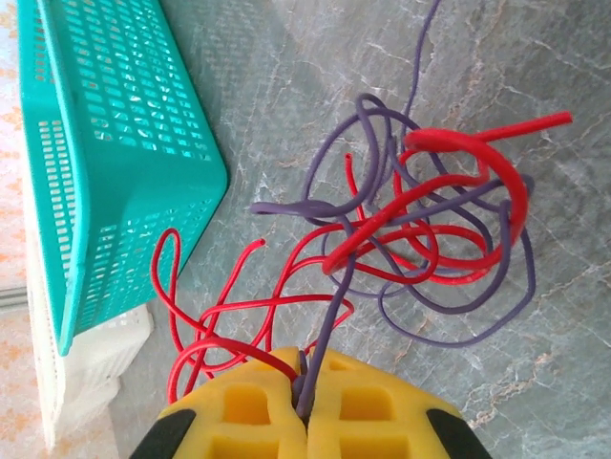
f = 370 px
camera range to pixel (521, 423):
13.1 cm.
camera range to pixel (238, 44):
25.6 cm.
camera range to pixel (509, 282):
13.1 cm.
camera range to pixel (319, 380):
7.4 cm.
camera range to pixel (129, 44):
27.4 cm.
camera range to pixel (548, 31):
11.5 cm.
